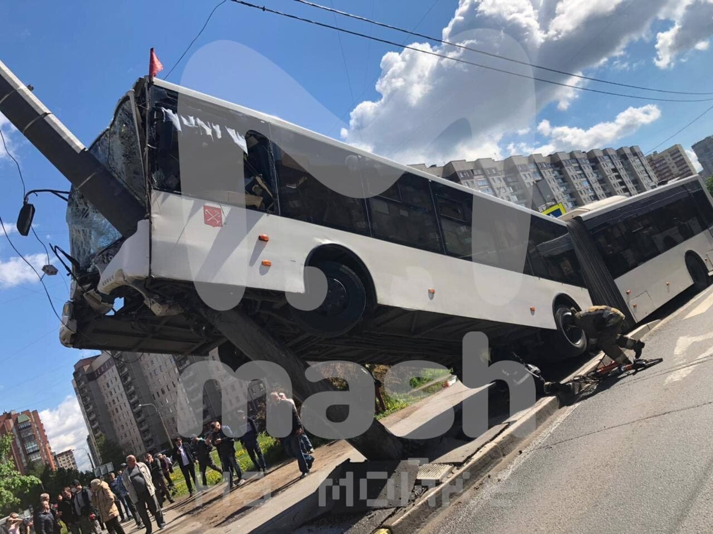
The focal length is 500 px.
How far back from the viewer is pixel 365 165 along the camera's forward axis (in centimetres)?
735

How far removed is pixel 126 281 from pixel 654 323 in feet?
42.5

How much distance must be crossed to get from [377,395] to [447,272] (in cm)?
1014

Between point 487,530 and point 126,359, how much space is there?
6.22 metres

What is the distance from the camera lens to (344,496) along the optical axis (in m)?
5.96

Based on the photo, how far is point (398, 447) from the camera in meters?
6.80

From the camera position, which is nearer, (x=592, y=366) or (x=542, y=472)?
(x=542, y=472)

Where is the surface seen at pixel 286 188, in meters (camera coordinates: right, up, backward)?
(-0.86, 0.96, -6.11)

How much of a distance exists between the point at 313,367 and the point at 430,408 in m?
7.58

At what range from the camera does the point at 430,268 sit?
766 centimetres

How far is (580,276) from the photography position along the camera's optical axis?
1237cm

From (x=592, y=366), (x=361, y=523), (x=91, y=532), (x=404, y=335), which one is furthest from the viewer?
(x=91, y=532)

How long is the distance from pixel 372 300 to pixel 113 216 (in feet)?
10.5

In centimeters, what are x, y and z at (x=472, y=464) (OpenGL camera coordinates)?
(146, -248, -629)

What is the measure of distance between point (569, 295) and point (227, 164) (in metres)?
8.85

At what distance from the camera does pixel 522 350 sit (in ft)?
36.3

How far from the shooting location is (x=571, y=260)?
1234 cm

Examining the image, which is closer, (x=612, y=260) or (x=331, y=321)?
(x=331, y=321)

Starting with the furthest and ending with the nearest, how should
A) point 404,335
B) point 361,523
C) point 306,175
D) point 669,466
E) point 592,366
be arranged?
point 592,366
point 404,335
point 306,175
point 361,523
point 669,466

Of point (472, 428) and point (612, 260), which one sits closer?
point (472, 428)

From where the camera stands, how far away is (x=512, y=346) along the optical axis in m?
10.8

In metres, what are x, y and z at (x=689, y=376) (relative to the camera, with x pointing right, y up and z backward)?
(4.64, -1.52, -6.96)

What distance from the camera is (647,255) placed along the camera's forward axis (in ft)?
48.2
